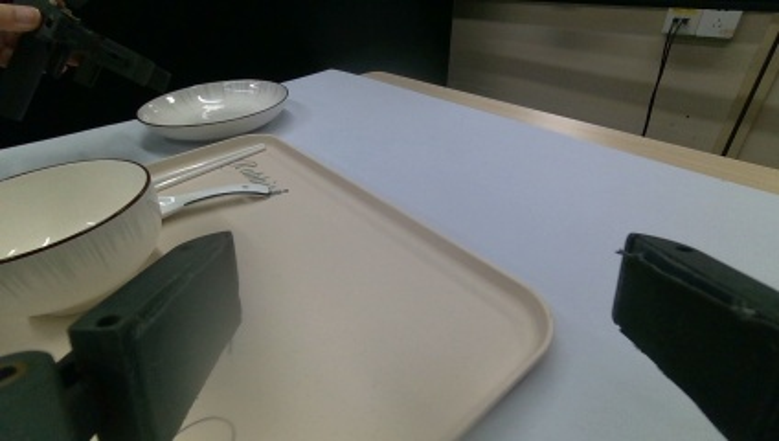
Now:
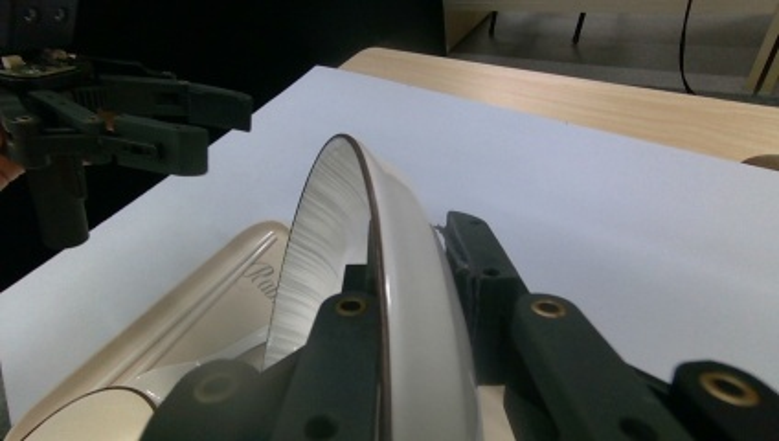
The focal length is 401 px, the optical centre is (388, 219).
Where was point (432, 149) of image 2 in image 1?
[411, 121]
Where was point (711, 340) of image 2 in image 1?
[588, 233]
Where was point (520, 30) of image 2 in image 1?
hidden
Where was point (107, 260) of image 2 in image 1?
[105, 144]
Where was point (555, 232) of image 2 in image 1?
[492, 172]
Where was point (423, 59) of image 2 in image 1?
[419, 83]
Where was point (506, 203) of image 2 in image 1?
[459, 154]
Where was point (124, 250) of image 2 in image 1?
[123, 141]
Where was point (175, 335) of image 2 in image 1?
[156, 188]
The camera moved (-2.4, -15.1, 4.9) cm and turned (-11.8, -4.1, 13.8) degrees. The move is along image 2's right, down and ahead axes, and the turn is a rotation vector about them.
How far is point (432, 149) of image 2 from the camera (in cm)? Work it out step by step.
In image 1: (411, 121)
Lens distortion: small
Corrected for the turn = (411, 121) rotated by (11.8, 4.1, -13.8) degrees = (406, 21)
Disparity in y = 21 − 149 = -128 px
Pixels from centre = 21 − 219 = -198 px
Depth = (focal length × move down − pixels from centre × move ahead) / disparity = (401 × (-15.1) − (-198) × 4.9) / (-128) = (-6055.1 − (-970.2)) / (-128) = -5084.9 / (-128) = 39.7 cm
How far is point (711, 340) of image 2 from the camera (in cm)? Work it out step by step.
In image 1: (588, 233)
Lens distortion: small
Corrected for the turn = (588, 233) rotated by (11.8, 4.1, -13.8) degrees = (618, 94)
Disparity in y = 94 − 340 = -246 px
Pixels from centre = 94 − 219 = -125 px
Depth = (focal length × move down − pixels from centre × move ahead) / disparity = (401 × (-15.1) − (-125) × 4.9) / (-246) = (-6055.1 − (-612.5)) / (-246) = -5442.6 / (-246) = 22.1 cm
